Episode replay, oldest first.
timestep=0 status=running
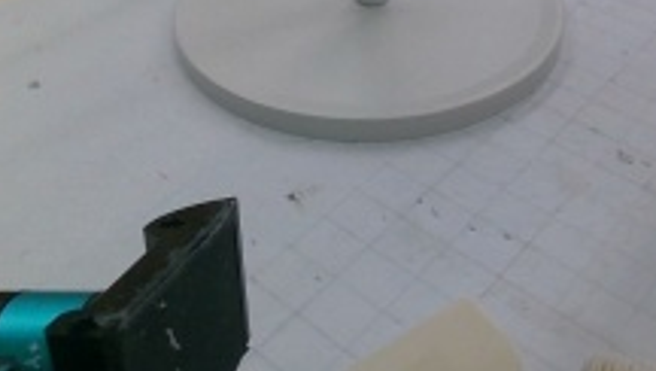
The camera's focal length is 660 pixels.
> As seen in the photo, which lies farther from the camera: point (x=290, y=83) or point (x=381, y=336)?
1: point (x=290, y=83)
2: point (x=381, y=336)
1
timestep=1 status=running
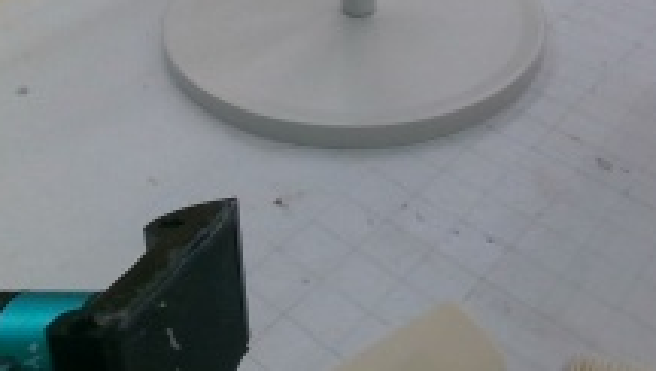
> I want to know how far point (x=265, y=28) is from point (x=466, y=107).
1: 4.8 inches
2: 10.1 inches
1
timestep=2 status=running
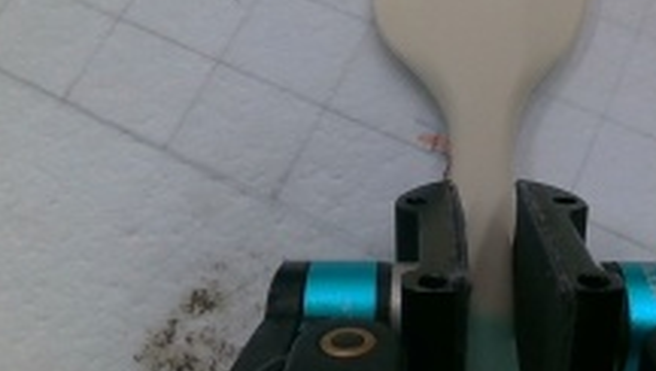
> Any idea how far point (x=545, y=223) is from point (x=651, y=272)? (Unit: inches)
0.6 inches
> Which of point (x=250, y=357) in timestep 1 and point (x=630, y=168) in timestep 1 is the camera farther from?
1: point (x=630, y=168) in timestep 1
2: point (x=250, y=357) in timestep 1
1
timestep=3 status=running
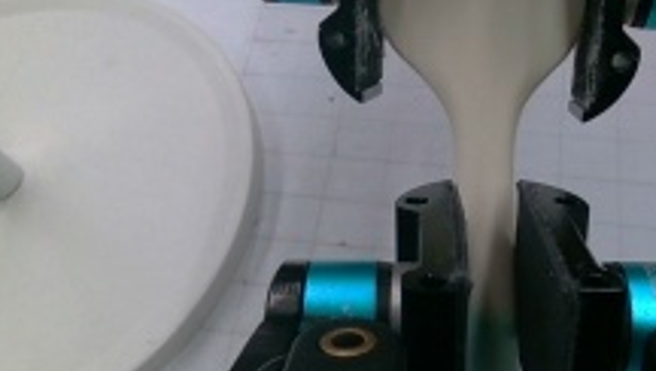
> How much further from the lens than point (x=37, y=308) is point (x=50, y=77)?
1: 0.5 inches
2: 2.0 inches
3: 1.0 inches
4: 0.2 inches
2
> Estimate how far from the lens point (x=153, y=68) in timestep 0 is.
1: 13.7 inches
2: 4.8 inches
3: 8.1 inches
1
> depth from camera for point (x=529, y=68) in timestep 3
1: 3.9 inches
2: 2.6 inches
1
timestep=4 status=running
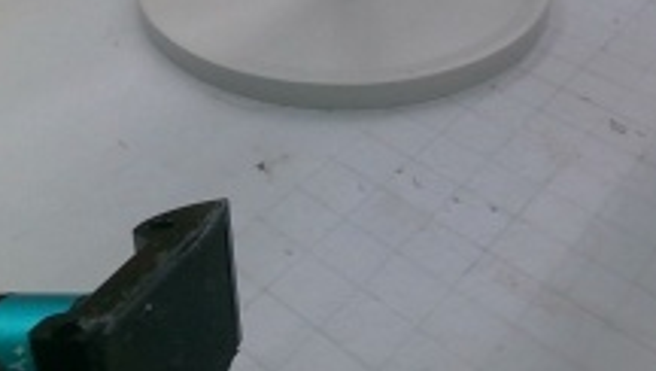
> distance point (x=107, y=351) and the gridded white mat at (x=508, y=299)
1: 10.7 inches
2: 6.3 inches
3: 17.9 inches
2
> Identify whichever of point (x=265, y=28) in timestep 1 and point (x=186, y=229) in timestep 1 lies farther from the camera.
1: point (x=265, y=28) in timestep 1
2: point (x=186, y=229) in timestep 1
1
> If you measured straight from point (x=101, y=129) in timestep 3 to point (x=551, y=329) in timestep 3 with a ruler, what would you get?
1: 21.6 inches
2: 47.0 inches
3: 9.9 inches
3
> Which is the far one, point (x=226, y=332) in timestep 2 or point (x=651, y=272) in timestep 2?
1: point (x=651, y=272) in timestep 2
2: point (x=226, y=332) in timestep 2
2
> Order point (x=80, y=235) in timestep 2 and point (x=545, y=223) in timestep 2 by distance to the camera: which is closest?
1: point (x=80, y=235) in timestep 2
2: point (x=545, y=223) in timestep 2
2
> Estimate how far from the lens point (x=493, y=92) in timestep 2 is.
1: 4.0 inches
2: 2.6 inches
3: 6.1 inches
1
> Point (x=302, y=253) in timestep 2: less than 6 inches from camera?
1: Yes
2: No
1
